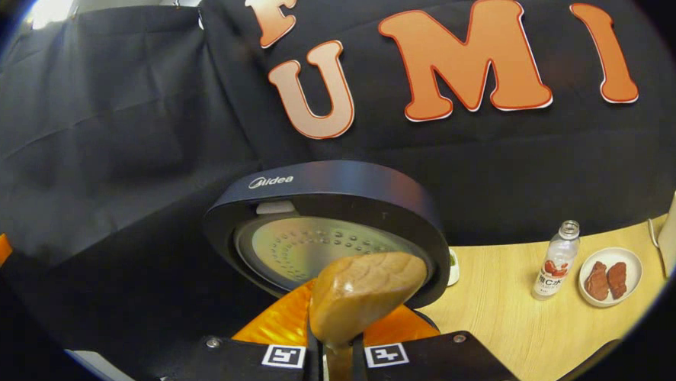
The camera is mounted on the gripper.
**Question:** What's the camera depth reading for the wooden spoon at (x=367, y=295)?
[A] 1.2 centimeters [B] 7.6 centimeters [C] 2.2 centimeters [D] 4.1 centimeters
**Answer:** [B]

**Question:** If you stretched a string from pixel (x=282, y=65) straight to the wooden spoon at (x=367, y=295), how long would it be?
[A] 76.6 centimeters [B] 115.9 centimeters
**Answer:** [A]

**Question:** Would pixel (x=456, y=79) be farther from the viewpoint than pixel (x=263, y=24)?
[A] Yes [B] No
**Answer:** [B]

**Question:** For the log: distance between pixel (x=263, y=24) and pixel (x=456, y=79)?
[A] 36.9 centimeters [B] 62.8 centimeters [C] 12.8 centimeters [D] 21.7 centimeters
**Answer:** [B]

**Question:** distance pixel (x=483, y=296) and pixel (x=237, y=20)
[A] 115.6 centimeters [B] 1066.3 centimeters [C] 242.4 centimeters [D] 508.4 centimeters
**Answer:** [A]

